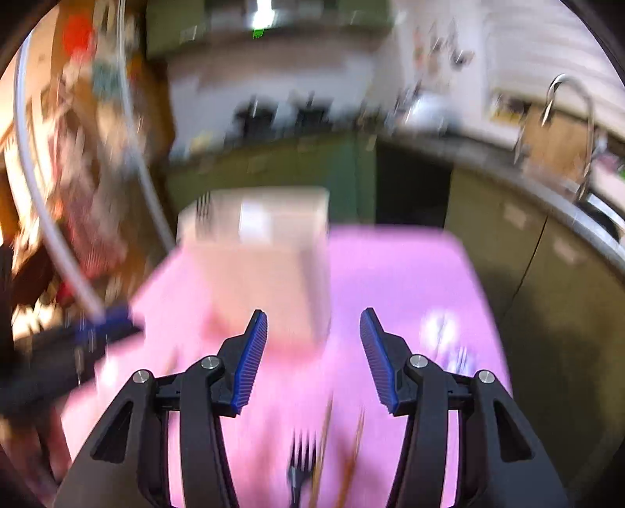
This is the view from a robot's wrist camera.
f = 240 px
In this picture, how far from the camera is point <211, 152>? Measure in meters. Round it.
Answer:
1.26 m
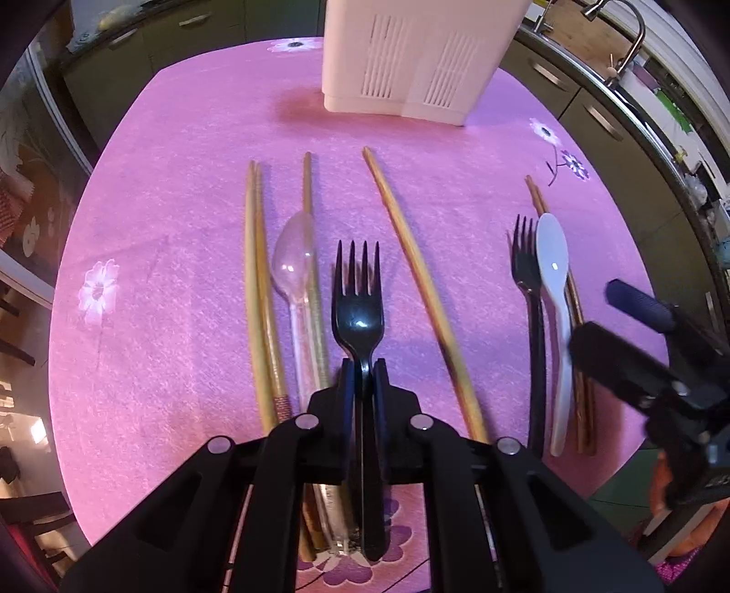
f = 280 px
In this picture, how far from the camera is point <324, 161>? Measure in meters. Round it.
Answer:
0.17 m
